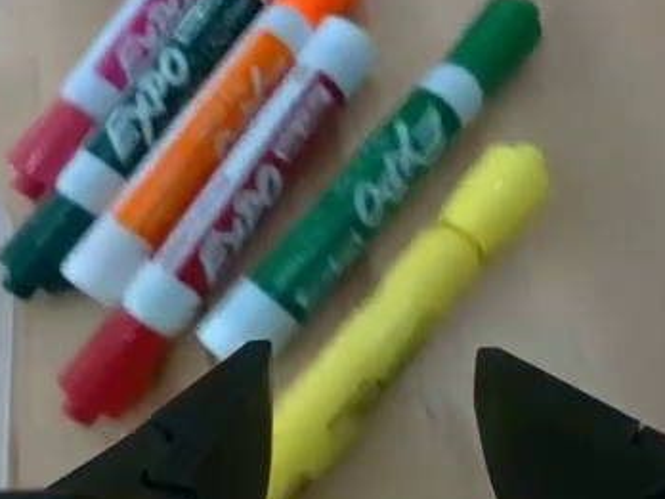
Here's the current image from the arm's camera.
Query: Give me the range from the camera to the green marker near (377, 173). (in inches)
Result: approximately 5.9 inches
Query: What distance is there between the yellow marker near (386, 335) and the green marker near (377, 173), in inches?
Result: approximately 1.6 inches
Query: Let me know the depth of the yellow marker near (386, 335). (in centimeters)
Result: approximately 13.7 centimeters
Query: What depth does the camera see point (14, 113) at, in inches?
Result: approximately 7.4 inches
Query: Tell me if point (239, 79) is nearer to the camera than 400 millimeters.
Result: yes
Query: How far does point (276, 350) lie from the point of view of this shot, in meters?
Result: approximately 0.146 meters
